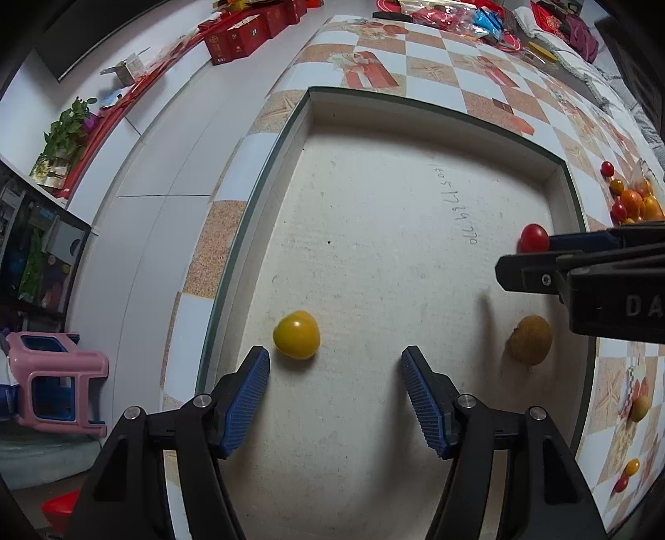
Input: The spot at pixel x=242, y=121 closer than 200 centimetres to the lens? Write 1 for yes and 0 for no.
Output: 1
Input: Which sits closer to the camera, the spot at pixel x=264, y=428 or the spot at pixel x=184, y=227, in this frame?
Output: the spot at pixel x=264, y=428
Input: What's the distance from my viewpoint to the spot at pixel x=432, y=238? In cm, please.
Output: approx. 14.2 centimetres
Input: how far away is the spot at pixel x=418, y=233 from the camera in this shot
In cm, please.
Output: approx. 14.3 centimetres
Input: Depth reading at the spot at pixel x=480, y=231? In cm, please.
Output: approx. 14.3 centimetres
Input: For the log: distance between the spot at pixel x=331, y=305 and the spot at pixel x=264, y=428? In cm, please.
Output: approx. 7.8 centimetres
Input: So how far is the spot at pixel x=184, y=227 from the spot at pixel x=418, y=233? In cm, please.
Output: approx. 92.8 centimetres
